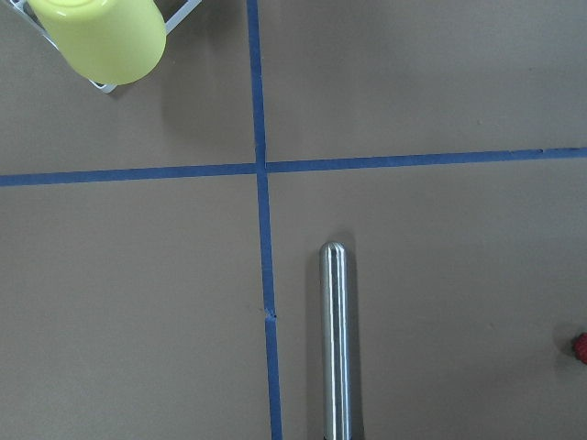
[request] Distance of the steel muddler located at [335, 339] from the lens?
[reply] ~38.0 cm
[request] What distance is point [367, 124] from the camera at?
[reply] ~39.5 cm
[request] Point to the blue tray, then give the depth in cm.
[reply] Not in the image
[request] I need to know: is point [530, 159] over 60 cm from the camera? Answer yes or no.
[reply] No
